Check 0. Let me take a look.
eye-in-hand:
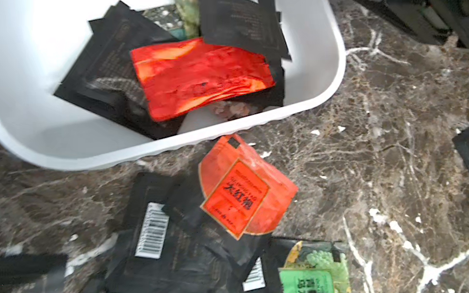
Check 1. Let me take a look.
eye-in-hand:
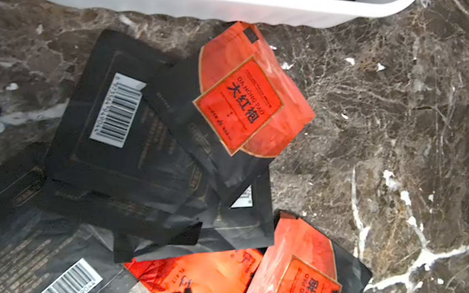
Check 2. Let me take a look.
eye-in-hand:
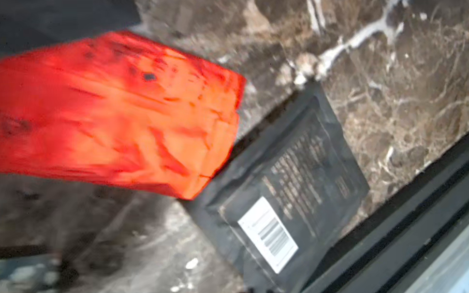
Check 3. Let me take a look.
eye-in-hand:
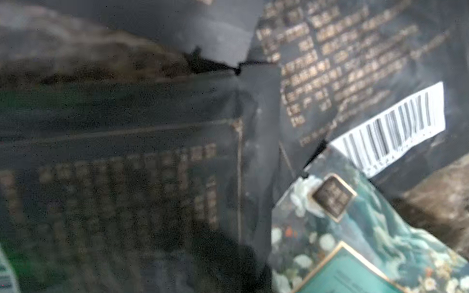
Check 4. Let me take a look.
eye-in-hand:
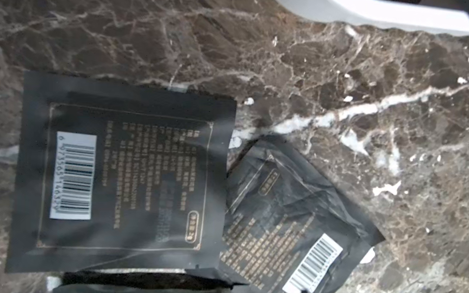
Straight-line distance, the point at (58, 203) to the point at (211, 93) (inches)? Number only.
3.1

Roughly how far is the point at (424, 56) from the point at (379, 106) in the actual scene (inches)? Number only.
1.6

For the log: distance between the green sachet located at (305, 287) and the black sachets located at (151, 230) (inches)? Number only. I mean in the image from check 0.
4.9

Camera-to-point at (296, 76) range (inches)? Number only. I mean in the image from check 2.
6.3

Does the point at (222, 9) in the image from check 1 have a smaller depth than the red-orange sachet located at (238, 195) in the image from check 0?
yep

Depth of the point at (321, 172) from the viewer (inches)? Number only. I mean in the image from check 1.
9.0

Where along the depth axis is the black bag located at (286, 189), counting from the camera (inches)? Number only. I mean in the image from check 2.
6.3

